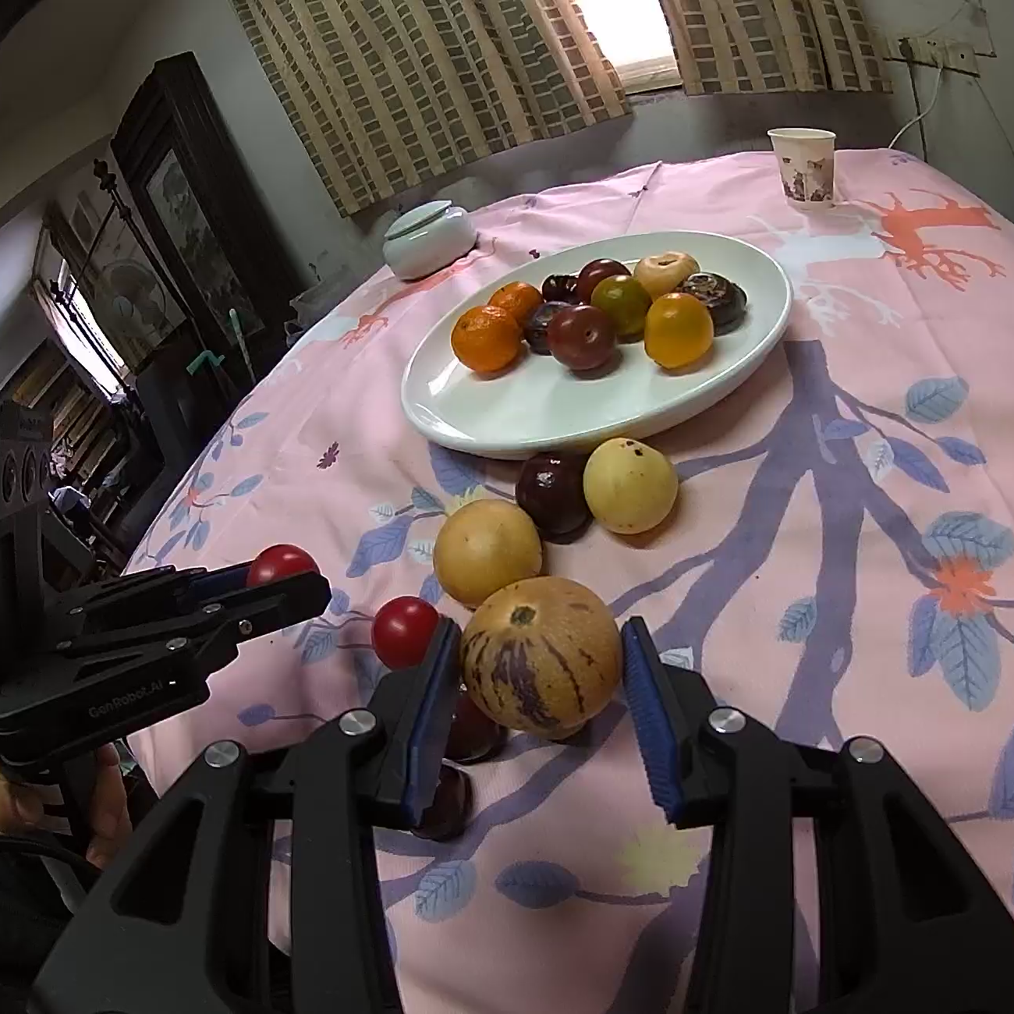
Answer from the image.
In this image, is the small yellow fruit near x=630, y=480 narrower than 0.6 inches?

Nope.

Compute the depth of the white plate in camera coordinates. [inches]

10.9 inches.

What's the minimum gripper opening that fits around the large matte yellow fruit near x=544, y=639, in inches?

1.5 inches.

Which is farther from the spot the photo was taken from, the small yellow fruit near x=630, y=480 or the large matte yellow fruit near x=544, y=639?

The small yellow fruit.

